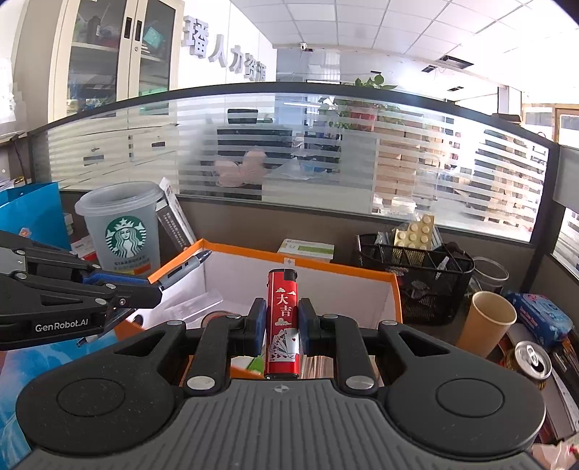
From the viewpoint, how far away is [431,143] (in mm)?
382

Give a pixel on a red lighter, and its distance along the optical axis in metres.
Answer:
(282,311), 0.120 metres

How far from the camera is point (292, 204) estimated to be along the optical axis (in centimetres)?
48.6

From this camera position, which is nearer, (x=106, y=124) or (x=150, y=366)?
(x=150, y=366)

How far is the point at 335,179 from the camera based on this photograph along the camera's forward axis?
1.477ft

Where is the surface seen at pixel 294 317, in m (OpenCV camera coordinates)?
(0.007, 0.035, 0.118)

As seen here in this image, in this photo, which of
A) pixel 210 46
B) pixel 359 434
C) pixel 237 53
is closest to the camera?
pixel 359 434

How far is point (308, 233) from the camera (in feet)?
1.606

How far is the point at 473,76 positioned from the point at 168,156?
18.686ft

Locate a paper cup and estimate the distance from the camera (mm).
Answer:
(485, 318), 257 mm

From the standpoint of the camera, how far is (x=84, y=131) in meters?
0.533

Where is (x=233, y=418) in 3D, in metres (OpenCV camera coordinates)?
(-0.009, 0.036, 0.045)

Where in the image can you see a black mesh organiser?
(412, 268)

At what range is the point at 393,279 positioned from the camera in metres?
0.322

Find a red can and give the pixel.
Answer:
(532, 362)

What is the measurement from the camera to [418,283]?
367mm

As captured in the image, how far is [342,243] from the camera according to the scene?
1.576ft

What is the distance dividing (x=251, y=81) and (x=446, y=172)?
374.0 centimetres

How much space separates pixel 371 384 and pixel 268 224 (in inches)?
17.89

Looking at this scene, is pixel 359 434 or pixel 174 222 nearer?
pixel 359 434

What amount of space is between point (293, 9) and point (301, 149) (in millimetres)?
3404
